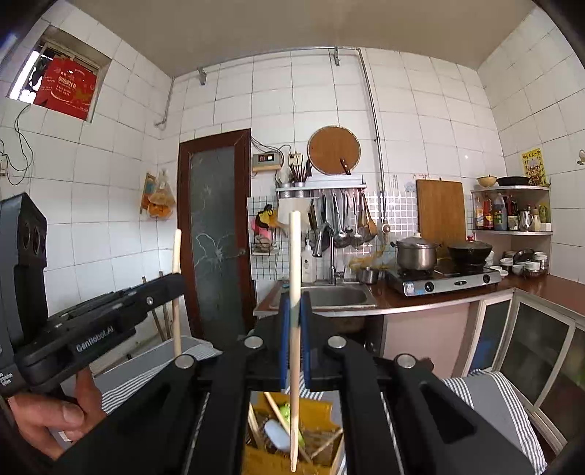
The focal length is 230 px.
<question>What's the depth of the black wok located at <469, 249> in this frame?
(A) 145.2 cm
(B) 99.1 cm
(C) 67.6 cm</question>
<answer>(B)</answer>
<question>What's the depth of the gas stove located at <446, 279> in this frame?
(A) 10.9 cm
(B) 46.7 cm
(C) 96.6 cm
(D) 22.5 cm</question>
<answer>(C)</answer>
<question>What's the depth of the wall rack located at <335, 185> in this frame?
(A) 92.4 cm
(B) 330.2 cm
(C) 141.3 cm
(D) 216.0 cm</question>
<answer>(C)</answer>
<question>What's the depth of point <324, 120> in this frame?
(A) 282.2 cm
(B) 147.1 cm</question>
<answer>(B)</answer>
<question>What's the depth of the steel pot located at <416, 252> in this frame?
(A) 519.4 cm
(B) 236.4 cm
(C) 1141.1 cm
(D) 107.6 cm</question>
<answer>(D)</answer>
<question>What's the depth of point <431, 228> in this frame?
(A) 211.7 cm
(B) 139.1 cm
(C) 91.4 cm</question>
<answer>(B)</answer>
